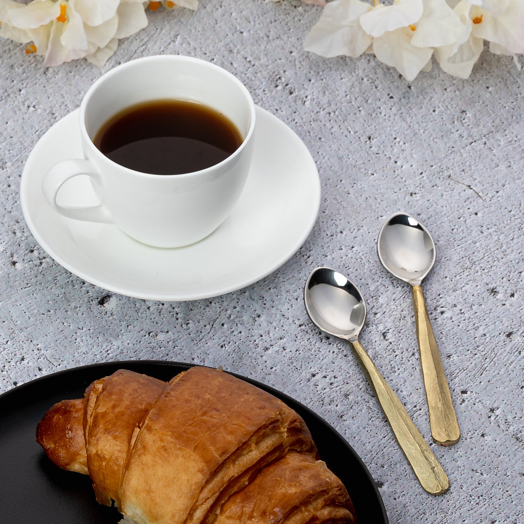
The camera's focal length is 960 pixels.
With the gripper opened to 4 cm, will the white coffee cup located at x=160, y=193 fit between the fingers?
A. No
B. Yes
A

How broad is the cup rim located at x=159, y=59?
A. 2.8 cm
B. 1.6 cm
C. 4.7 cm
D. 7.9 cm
D

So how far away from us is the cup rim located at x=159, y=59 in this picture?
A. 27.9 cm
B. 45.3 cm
B

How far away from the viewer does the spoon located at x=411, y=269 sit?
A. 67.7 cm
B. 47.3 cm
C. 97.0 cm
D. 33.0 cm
B

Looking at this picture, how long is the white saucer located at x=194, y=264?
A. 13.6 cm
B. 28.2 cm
A

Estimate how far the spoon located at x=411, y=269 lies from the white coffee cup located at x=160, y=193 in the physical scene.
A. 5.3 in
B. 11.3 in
A

